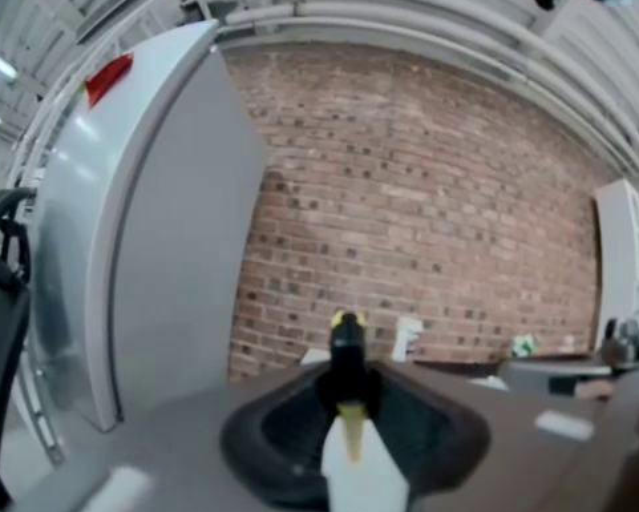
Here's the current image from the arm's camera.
Work out how far the point at (202,209) is from the camera's viewpoint. Answer in millimetres.
Roughly 475 mm.

Is the distance from the camera to the point at (477,303) smaller than the distance from the camera to the knife at (348,349)?
no

From the knife at (348,349), how far is the point at (202,209) in millimetres?
It's about 525 mm.

